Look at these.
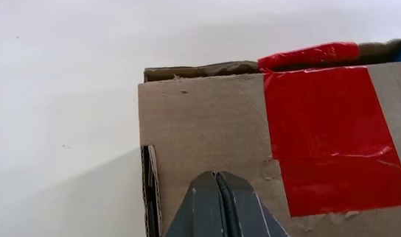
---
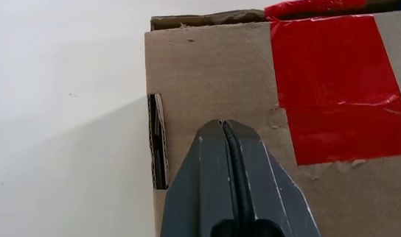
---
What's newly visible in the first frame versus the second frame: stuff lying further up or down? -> up
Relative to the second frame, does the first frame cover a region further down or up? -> up
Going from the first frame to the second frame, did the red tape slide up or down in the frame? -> up
